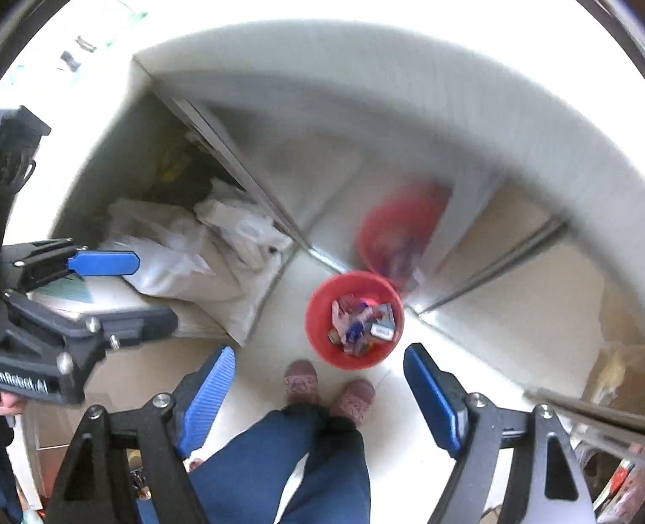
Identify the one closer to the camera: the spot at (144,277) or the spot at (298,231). The spot at (144,277)
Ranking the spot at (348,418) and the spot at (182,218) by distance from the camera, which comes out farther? The spot at (348,418)
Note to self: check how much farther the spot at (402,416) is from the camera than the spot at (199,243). Approx. 153 mm
